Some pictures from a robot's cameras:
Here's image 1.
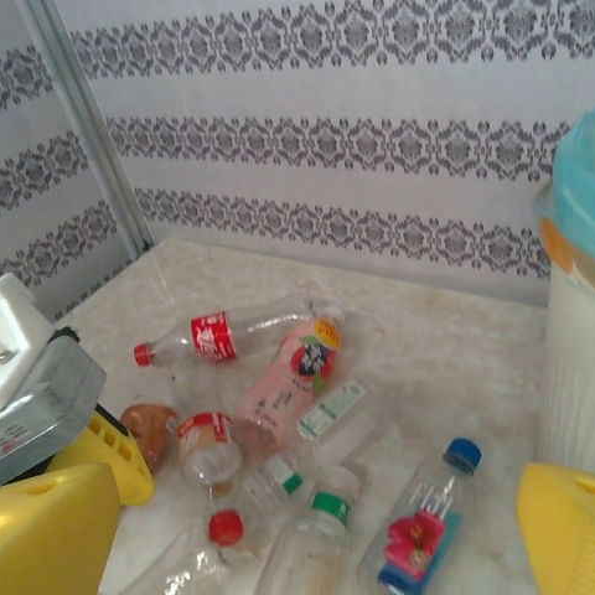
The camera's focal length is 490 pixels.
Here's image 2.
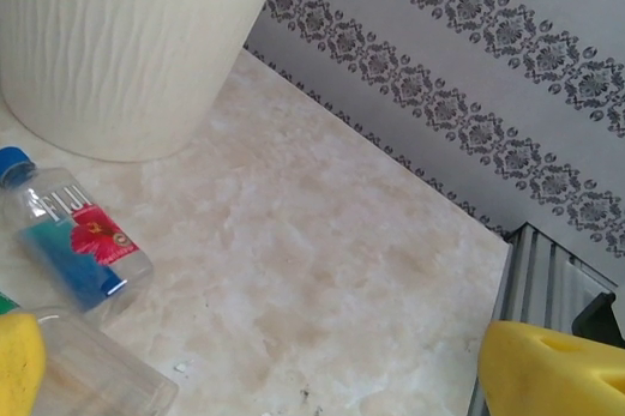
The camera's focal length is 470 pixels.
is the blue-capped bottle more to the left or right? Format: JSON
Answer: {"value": "left"}
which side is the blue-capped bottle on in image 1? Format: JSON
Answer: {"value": "right"}
